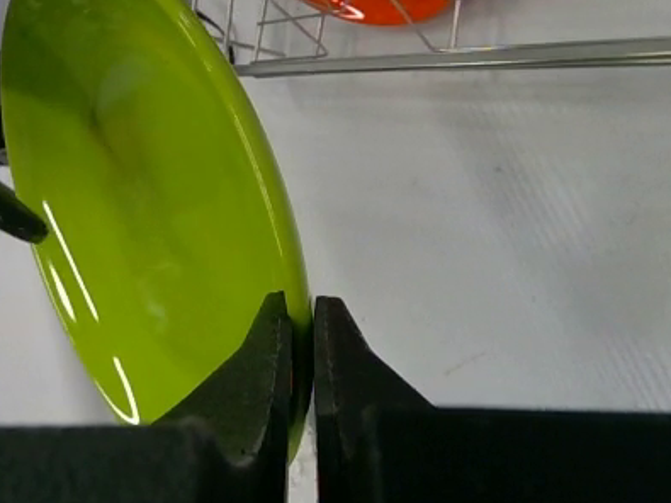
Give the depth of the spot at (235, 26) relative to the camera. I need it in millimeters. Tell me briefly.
The spot at (235, 26) has a depth from the camera of 527 mm.
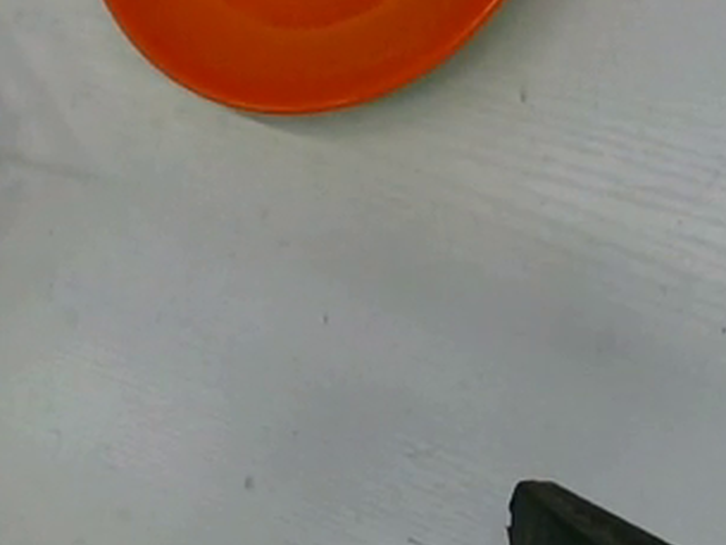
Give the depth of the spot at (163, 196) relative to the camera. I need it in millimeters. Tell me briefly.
The spot at (163, 196) has a depth from the camera of 326 mm.
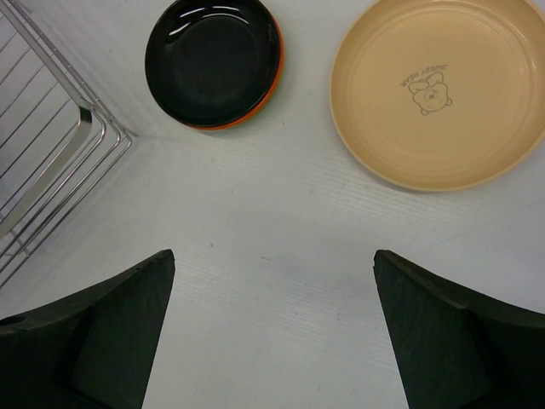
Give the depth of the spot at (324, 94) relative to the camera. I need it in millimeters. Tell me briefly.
The spot at (324, 94) has a depth from the camera of 350 mm.
